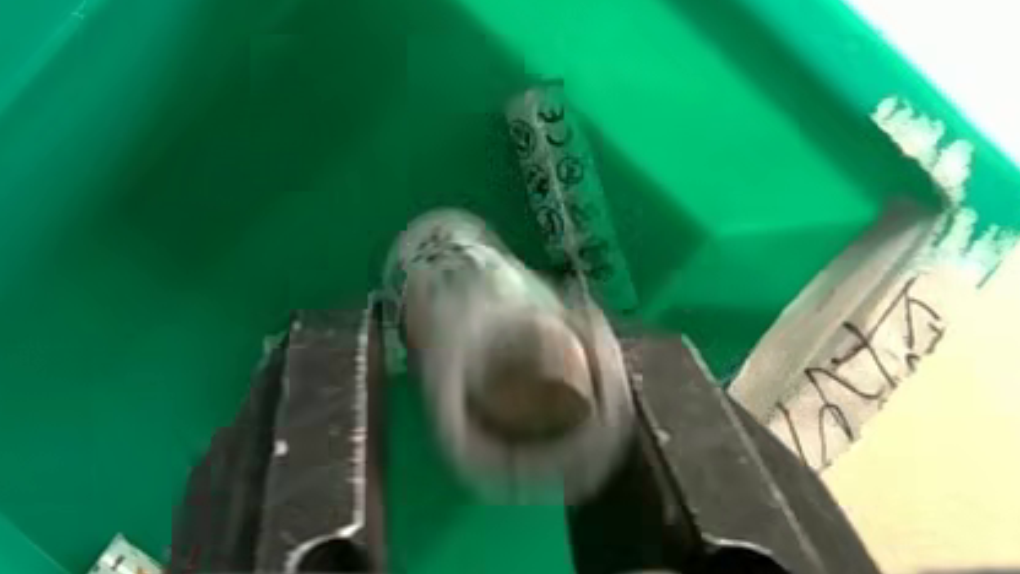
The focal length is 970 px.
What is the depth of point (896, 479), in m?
0.193
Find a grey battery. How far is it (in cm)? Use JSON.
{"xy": [567, 199], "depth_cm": 17.8}
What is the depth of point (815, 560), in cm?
6.3
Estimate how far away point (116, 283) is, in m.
0.179
